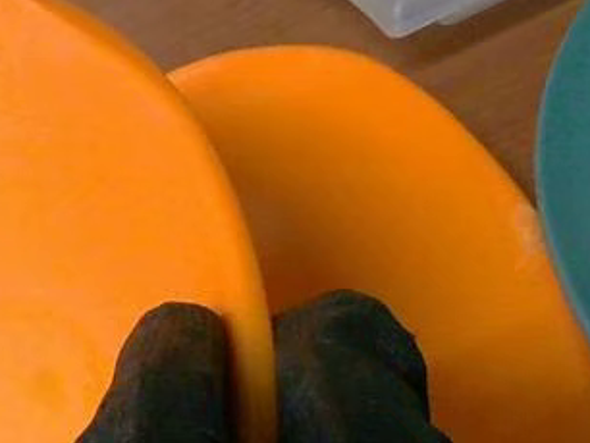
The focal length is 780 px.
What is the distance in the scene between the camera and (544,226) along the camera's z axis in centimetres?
15.6

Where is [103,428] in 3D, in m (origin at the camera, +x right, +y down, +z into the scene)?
(-0.018, 0.019, 0.069)

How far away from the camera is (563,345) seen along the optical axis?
0.160 m

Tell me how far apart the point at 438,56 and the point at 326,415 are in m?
0.187

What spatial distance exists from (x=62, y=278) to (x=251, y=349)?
3.79 inches

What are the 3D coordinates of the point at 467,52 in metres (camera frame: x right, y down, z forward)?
(0.048, -0.048, 0.236)

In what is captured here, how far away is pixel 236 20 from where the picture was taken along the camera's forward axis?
0.306 m

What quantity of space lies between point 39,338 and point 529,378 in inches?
4.08

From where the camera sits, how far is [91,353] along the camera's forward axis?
0.159 meters

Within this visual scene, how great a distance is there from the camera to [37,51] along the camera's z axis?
14.0cm

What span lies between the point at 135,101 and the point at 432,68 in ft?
0.467

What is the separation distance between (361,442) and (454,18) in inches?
7.64

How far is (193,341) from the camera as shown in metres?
0.080

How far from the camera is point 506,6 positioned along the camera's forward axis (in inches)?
9.61

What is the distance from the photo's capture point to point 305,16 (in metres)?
0.290

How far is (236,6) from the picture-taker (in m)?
0.312

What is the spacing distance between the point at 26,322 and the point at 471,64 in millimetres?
143

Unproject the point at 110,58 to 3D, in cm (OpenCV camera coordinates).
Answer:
(-2.8, -2.5, 11.8)
